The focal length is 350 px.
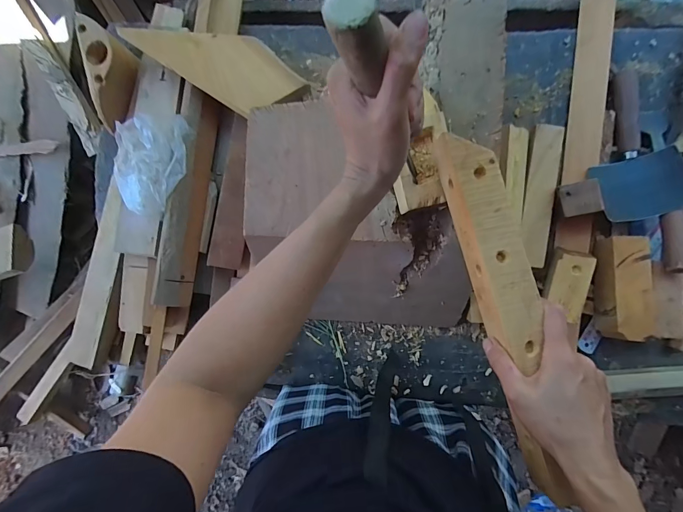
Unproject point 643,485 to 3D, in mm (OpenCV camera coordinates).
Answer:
(953, 725, 1104)

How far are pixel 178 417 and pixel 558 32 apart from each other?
74.1 cm

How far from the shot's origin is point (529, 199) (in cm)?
54.4

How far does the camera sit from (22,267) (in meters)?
0.859

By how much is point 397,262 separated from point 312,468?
266mm

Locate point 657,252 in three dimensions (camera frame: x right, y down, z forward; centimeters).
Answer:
(49.3, -0.5, 54.7)

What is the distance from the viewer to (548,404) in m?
0.300

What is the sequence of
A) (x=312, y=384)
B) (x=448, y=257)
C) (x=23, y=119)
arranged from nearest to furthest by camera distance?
(x=448, y=257) → (x=312, y=384) → (x=23, y=119)

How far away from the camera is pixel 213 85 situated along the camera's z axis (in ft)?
1.741

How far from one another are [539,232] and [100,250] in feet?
2.394

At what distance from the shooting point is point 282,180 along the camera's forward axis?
45.2 cm

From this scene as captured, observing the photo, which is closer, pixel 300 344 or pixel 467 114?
pixel 467 114

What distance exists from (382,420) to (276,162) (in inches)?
13.04

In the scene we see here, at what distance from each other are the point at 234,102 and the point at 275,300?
0.393 m

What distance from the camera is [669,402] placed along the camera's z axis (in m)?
0.579

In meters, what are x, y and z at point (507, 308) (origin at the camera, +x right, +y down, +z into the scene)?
(0.157, 0.050, 0.333)

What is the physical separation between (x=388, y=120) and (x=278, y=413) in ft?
1.367

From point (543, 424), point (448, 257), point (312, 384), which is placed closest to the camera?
point (543, 424)

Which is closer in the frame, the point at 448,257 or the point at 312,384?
the point at 448,257

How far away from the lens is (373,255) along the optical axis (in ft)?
1.560

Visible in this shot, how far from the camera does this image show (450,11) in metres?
0.431

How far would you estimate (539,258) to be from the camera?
541mm

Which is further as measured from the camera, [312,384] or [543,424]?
[312,384]
